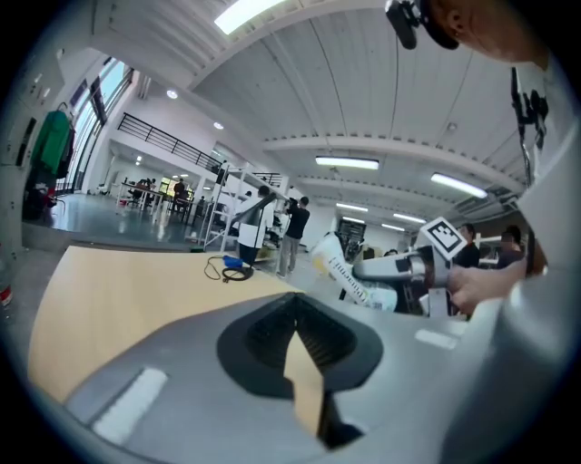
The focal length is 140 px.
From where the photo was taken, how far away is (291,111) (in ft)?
5.519

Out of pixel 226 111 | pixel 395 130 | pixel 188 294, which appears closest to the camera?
pixel 188 294

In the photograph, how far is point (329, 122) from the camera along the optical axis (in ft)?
5.623

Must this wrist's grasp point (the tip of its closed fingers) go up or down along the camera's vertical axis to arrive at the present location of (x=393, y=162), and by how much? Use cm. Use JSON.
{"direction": "up", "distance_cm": 130.0}

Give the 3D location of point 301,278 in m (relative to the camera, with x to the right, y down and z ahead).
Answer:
(0.231, 1.158, 3.004)

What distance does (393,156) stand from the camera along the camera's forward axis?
6.255 feet

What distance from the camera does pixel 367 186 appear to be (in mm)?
3292

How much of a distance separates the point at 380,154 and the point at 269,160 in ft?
8.215

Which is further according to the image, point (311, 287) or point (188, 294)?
point (311, 287)

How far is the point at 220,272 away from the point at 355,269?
27.71 inches

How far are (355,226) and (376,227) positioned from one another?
0.934 meters

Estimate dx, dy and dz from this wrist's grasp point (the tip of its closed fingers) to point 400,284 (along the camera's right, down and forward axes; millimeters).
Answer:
(140, 23, 38)

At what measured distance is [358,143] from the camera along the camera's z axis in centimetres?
179.1

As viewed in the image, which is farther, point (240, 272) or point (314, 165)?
point (314, 165)

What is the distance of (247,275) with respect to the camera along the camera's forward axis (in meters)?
0.710

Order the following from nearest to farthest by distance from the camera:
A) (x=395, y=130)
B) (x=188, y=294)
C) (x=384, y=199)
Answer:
(x=188, y=294) → (x=395, y=130) → (x=384, y=199)

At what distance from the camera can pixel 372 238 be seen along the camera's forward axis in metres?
5.219

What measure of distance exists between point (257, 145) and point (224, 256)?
2.706 meters

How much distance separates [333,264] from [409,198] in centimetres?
402.8

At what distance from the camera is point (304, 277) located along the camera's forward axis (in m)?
3.102

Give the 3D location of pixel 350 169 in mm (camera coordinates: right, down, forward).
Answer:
(1376, -1392, 2878)

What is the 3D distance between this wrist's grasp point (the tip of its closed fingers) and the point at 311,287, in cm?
280.6

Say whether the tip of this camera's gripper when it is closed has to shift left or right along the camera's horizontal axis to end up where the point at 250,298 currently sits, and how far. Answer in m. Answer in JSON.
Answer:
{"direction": "left", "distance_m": 0.184}

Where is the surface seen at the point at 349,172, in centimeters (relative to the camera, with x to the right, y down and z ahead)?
(141.3, -138.4, 307.5)

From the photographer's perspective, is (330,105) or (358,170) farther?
(358,170)

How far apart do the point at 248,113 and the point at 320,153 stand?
1610 mm

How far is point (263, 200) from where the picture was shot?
2.466ft
